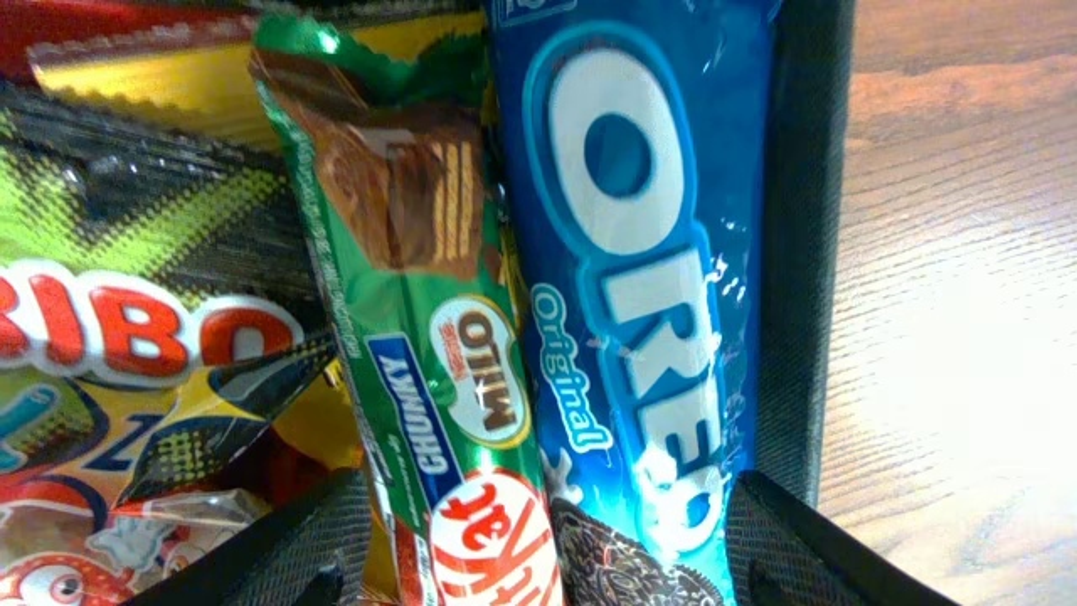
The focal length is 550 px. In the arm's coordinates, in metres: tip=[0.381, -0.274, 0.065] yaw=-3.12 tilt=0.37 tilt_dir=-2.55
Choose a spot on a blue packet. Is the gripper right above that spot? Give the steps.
Blue packet: pixel (633, 78)
Going straight down, the gripper lands at: (536, 496)
Gap right in the image ≈ 0.012 m
Gap up in the image ≈ 0.068 m
Image right, in the arm's axes = (cos(yaw), sin(yaw)) = (cos(-3.12), sin(-3.12)) = (-1.000, -0.022)
Image up, in the arm's axes = (-sin(yaw), cos(yaw)) = (0.022, -1.000)
Move = gap right × image right + gap up × image up = 0.012 × (-1.000, -0.022) + 0.068 × (0.022, -1.000) = (-0.011, -0.068) m
Goal = tip + move = (0.381, -0.274) + (-0.011, -0.068) = (0.370, -0.342) m
Distance to move = √((-0.011)² + (-0.068)²) = 0.069 m
Lined up (within 0.02 m)? 0.069 ≥ 0.02, so no
